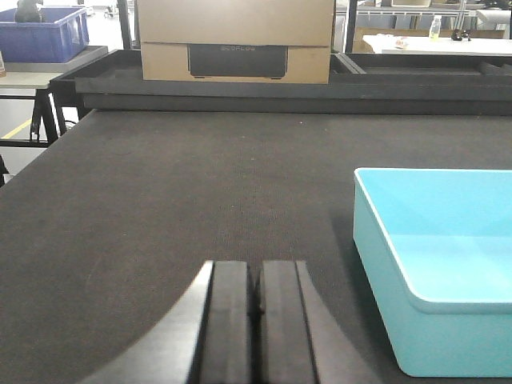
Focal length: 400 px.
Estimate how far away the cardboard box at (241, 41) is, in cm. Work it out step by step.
True span: about 43.5 cm
Edges: (142, 41), (330, 41)
Apparent span = 330 - 142 = 188 px
Depth = focal length * true span / apparent span = 400 * 43.5 / 188 = 92.6 cm
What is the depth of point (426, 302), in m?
0.311
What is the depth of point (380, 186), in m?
0.519
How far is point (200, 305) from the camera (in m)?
0.093
